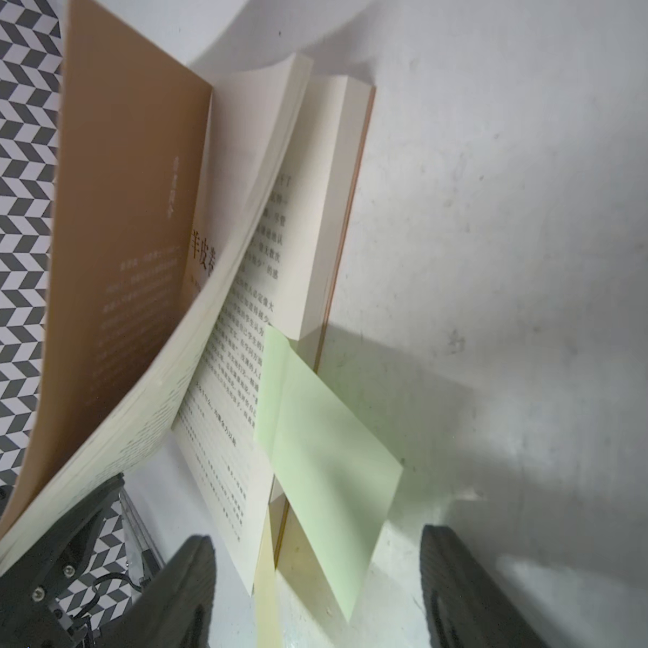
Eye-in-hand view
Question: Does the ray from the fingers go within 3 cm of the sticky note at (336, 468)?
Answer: yep

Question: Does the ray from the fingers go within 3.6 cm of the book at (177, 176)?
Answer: nope

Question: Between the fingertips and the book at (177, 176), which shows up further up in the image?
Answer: the book at (177, 176)

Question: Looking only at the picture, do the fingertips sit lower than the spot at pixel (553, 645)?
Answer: nope

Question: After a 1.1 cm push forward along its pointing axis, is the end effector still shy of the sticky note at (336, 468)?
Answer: yep

